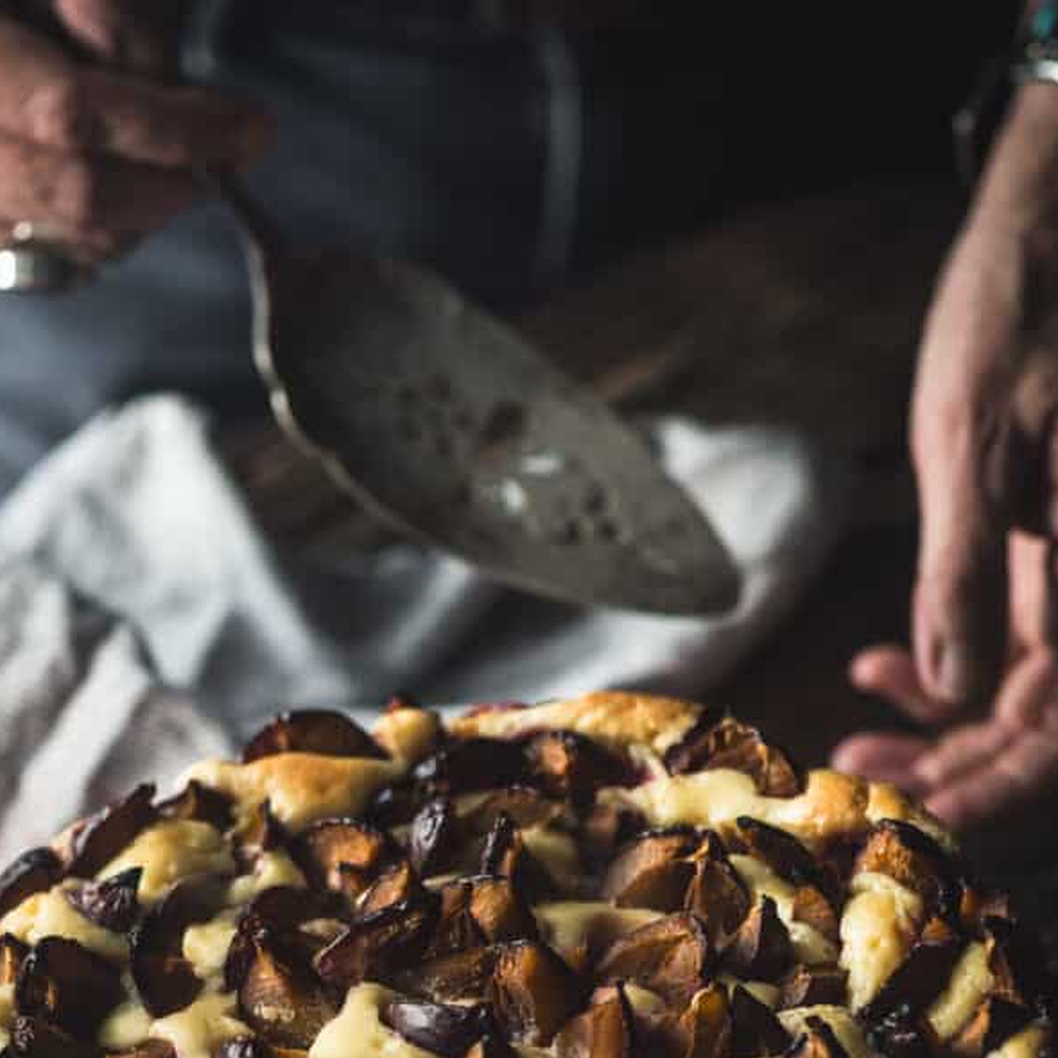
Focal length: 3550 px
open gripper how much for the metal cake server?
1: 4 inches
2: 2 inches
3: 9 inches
2
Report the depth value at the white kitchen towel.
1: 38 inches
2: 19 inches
1
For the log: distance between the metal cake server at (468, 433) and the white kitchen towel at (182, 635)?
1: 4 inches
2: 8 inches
1
